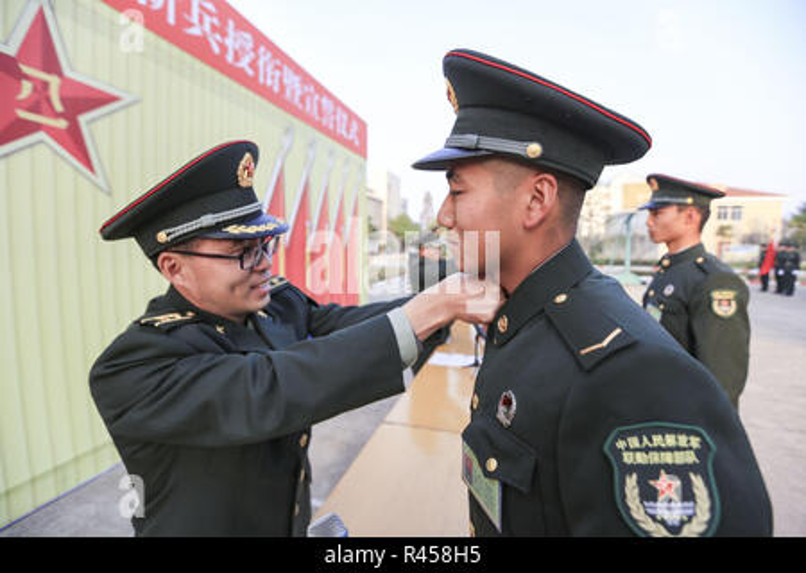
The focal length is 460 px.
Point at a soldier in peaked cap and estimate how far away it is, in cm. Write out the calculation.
Position in the image: (575, 337)
Edge pixels: (468, 51), (643, 534)
Size in the image = √((643 − 468)² + (534 − 51)²) = 514 px
Physical size ≈ 57.7 cm
Distance = focal length × physical size / size in the image = 460 × 57.7 / 514 = 51.6 cm
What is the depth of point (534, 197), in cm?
56.1
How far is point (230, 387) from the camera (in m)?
0.55
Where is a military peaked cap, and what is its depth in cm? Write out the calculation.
Position in the image: (531, 120)
Edge pixels: (448, 99), (645, 151)
Size in the image = √((645 − 448)² + (151 − 99)²) = 204 px
Physical size ≈ 24.3 cm
Distance = focal length × physical size / size in the image = 460 × 24.3 / 204 = 54.8 cm
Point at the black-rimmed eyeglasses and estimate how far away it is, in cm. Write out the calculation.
Position in the image: (244, 255)
Edge pixels: (171, 251), (276, 251)
Size in the image = 276 − 171 = 105 px
Physical size ≈ 15.9 cm
Distance = focal length × physical size / size in the image = 460 × 15.9 / 105 = 69.7 cm
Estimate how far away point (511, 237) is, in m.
0.58
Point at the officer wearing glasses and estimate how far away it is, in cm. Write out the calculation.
Position in the image: (244, 357)
Edge pixels: (208, 532), (255, 145)
Size in the image = √((255 − 208)² + (532 − 145)²) = 390 px
Physical size ≈ 52.7 cm
Distance = focal length × physical size / size in the image = 460 × 52.7 / 390 = 62.2 cm
